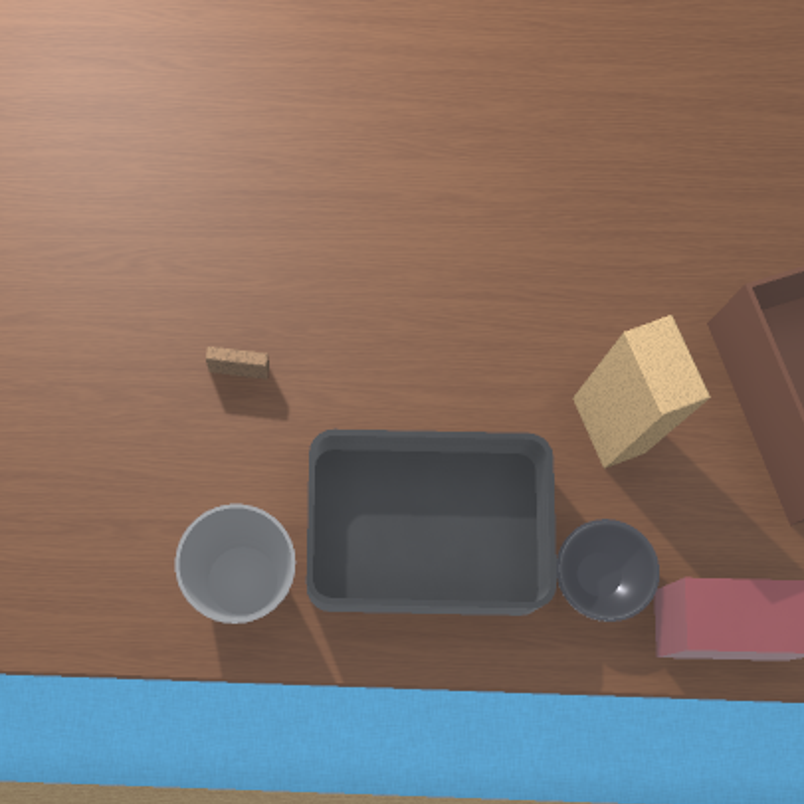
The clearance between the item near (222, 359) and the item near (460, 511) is 77 millimeters.
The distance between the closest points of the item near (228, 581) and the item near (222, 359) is 141 millimeters.
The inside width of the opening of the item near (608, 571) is 79 millimeters.
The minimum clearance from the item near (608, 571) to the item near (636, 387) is 50 millimeters.
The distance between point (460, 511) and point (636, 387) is 197 millimeters.
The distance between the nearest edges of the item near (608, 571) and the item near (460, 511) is 5 millimeters.
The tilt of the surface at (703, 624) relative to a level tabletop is 0°.
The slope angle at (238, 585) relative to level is 0°.
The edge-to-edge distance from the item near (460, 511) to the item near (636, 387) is 51 millimeters.
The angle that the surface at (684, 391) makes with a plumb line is 90°.
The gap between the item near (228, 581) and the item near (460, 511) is 15 millimeters.
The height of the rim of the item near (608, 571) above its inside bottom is 29 millimeters.
